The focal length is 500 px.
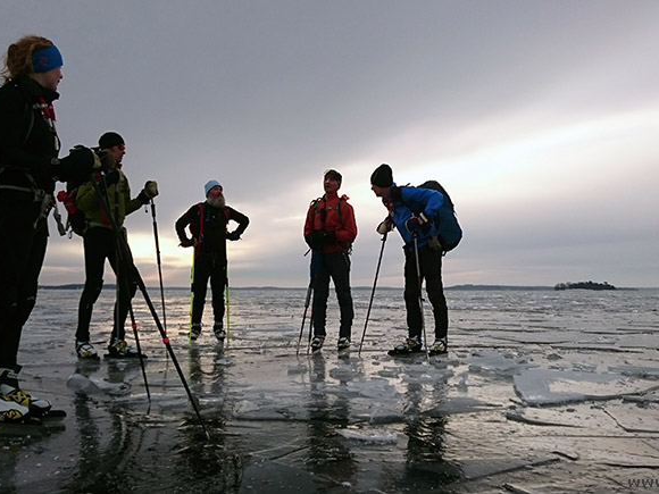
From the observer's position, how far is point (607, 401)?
333 centimetres

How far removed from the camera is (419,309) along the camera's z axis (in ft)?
20.4

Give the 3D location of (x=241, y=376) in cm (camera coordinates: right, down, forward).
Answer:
(-75, 111, 428)

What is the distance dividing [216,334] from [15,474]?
17.0 ft

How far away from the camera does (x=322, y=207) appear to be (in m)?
6.84

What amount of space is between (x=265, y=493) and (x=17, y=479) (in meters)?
0.98

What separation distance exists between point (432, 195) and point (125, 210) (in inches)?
144

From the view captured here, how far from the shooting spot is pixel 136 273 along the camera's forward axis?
332cm

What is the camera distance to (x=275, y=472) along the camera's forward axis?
6.51ft

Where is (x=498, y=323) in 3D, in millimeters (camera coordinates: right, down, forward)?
(3781, 1709, 11160)

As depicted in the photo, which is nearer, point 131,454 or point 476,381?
point 131,454

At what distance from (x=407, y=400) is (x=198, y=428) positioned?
4.63ft

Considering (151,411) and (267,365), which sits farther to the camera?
(267,365)

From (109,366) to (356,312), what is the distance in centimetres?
1112

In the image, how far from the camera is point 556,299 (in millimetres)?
32115

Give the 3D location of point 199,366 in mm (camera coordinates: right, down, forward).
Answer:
(-1256, 1155, 4837)

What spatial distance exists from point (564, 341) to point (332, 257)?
12.0 feet

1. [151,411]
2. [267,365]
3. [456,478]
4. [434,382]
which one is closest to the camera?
[456,478]

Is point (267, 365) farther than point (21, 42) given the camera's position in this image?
Yes

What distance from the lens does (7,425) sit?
275 centimetres

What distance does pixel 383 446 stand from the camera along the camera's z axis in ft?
7.67

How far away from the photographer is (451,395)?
3505 millimetres

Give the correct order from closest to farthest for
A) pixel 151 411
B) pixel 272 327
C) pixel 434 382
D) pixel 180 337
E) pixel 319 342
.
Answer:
1. pixel 151 411
2. pixel 434 382
3. pixel 319 342
4. pixel 180 337
5. pixel 272 327
